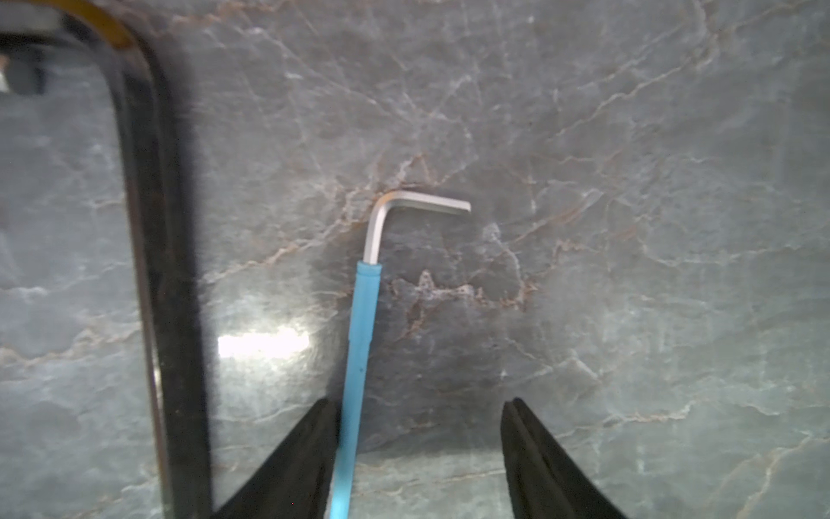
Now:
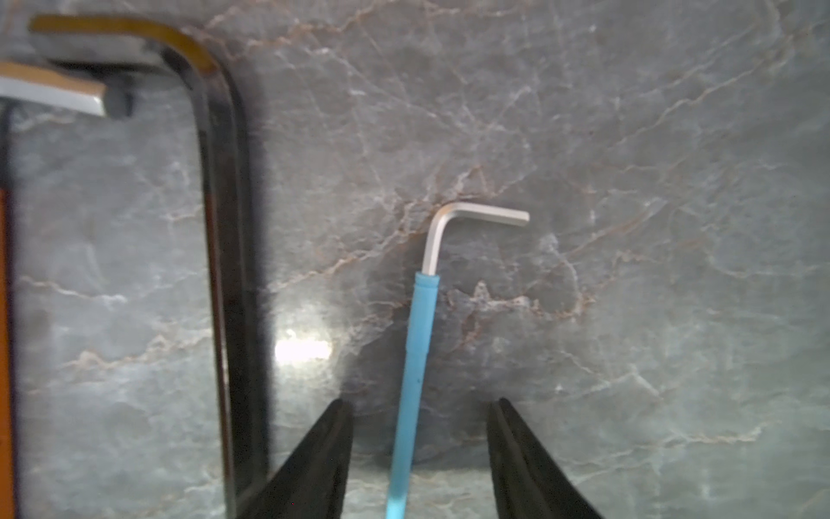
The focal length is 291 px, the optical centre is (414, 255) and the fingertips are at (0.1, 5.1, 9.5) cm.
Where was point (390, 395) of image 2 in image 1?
[336, 385]
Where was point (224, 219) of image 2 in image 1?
[147, 207]
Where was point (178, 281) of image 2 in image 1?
[105, 272]
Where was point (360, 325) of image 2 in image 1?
[303, 315]
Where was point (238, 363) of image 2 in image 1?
[172, 357]
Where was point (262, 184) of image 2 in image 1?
[194, 170]
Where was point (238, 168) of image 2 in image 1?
[162, 152]
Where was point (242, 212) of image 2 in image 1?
[169, 199]
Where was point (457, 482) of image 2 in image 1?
[406, 468]
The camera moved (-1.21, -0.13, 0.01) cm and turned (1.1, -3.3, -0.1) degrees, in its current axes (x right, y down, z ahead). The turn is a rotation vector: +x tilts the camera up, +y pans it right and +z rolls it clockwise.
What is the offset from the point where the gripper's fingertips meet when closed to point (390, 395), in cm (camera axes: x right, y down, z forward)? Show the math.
Same point in image 1: (336, 385)
Lens distortion: small
Corrected for the turn = (336, 385) rotated by (-1.1, 3.3, 0.1) degrees = (353, 390)
Shift in x = 353 − 390 = -37 px
Pixels from centre = 353 − 414 = -61 px
Depth = (focal length × move right − pixels from centre × move ahead) / shift = (291 × (-1.21) − (-61) × 0.01) / (-37) = (-352.11 − (-0.61)) / (-37) = -351.5 / (-37) = 9.5 cm
Right of the camera ≈ -0.8 cm
Down from the camera ≈ 4.2 cm
From the fingertips = (right, down, depth) − fingertips = (-0.8, 4.2, 9.5) − (0.1, 5.1, 9.5) = (-0.9, -0.9, 0.0) cm
Between the fingers? yes
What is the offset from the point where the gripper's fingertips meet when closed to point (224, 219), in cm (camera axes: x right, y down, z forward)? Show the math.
Same point in image 1: (147, 207)
Lens distortion: small
Corrected for the turn = (147, 207) rotated by (-1.1, 3.3, 0.1) degrees = (177, 214)
Shift in x = 177 − 224 = -47 px
Pixels from centre = 177 − 414 = -237 px
Depth = (focal length × move right − pixels from centre × move ahead) / shift = (291 × (-1.21) − (-237) × 0.01) / (-47) = (-352.11 − (-2.37)) / (-47) = -349.74 / (-47) = 7.4 cm
Right of the camera = (x − centre x) × depth / focal length = (224 − 414) × 7.4 / 291 = -4.8 cm
Down from the camera = (y − centre y) × depth / focal length = (219 − 255) × 7.4 / 291 = -0.9 cm
From the fingertips = (right, down, depth) − fingertips = (-4.8, -0.9, 7.4) − (0.1, 5.1, 9.5) = (-4.9, -6.0, -2.1) cm
Between the fingers? no
